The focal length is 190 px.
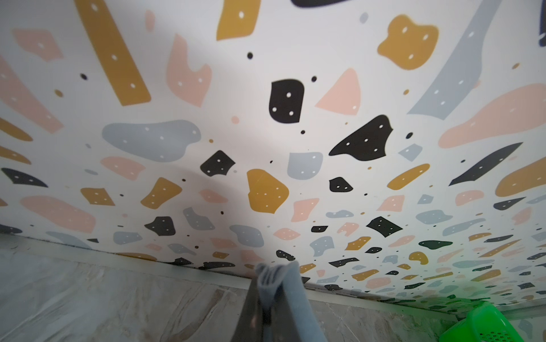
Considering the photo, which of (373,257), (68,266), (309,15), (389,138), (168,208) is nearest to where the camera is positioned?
(309,15)

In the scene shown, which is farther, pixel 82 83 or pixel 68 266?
pixel 68 266

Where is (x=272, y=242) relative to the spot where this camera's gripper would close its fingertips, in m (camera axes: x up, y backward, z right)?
(-0.029, -0.159, 0.004)

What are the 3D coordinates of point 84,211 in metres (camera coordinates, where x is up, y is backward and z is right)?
(-0.031, -0.189, -0.184)

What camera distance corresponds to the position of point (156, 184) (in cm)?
16.8

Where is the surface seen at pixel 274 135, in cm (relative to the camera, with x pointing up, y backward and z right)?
(2.8, -13.6, 0.3)

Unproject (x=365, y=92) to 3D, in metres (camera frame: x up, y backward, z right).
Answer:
(0.049, -0.117, 0.058)

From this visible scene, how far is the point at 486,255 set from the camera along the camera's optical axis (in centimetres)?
30.9

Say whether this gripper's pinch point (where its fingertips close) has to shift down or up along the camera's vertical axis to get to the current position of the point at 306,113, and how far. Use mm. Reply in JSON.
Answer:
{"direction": "up", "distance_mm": 90}

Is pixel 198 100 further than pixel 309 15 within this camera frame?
Yes

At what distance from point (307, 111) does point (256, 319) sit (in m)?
0.107

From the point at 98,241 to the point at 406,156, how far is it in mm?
337

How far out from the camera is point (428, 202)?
20.3 cm

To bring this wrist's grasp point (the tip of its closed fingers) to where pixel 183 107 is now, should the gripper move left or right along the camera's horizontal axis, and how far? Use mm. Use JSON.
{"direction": "left", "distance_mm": 53}

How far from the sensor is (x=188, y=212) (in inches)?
7.84

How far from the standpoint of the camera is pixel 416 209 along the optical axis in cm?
21.2

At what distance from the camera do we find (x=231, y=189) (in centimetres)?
17.6

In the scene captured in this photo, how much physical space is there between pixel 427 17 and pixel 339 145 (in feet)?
0.250

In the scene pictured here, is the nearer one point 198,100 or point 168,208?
point 198,100

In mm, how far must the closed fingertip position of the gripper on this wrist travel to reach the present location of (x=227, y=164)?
92

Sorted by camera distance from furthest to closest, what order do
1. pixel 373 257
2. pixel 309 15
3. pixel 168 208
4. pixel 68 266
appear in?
pixel 373 257 > pixel 68 266 > pixel 168 208 > pixel 309 15

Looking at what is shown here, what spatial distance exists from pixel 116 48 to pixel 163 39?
25 millimetres

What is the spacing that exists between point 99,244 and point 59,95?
0.640 ft

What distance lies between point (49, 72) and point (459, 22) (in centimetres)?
21.2

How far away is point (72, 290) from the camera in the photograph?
0.670 feet

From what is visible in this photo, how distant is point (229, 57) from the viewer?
0.330ft

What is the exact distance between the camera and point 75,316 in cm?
19.5
